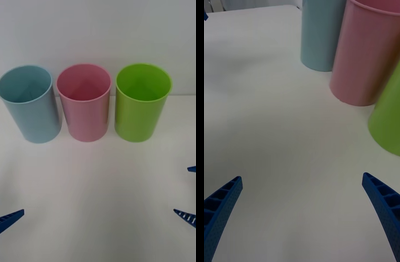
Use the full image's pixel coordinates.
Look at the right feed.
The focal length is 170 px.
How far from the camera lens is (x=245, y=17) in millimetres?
768

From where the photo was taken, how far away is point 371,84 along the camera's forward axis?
0.410 metres

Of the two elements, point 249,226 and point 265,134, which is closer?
point 249,226

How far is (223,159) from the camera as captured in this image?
343 millimetres

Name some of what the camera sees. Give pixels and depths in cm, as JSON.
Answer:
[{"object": "blue bin", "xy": [320, 29], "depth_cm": 45.5}]

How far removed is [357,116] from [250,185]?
302 mm

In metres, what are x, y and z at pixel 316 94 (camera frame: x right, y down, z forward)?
(0.042, -0.104, 0.480)

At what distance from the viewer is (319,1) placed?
16.04 inches

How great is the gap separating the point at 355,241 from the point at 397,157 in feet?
0.650

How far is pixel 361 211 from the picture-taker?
0.299m

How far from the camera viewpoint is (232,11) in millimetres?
803

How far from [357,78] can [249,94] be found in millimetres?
283

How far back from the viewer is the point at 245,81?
1.625 ft

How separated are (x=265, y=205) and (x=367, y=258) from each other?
0.182 metres

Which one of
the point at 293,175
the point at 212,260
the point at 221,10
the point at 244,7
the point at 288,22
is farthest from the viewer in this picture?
the point at 244,7

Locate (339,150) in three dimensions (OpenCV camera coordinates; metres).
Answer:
(0.083, 0.043, 0.372)

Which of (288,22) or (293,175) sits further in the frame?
(288,22)

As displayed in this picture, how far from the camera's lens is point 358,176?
13.34 inches
